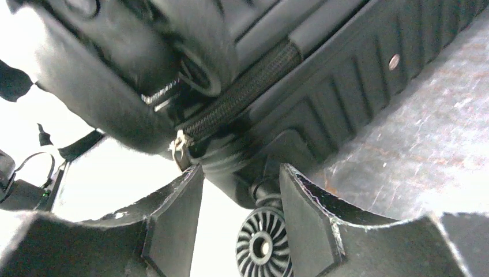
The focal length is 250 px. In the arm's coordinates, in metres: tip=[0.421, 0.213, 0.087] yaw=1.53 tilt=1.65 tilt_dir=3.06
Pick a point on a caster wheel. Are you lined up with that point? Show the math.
Caster wheel: pixel (262, 245)
Where the gripper would land if lowered vertically: (240, 167)
Error right in the image: about -0.007 m, ignoring height (the point only appears right of the landing spot because of the viewpoint)
Error up in the image: about -0.031 m
Image right, in the arm's axes = (cos(yaw), sin(yaw)) = (cos(1.53), sin(1.53)) = (0.041, 0.999)
Image up, in the arm's axes = (-sin(yaw), cos(yaw)) = (-0.999, 0.041)
Move = error right * image right + error up * image up = -0.007 * (0.041, 0.999) + (-0.031) * (-0.999, 0.041) = (0.031, -0.008) m
Goal = tip + move = (0.421, 0.213) + (0.031, -0.008) = (0.452, 0.205) m
Distance to move = sqrt(0.031^2 + (-0.008)^2) = 0.032 m
Lined up (within 0.02 m)? 0.032 >= 0.02, so no
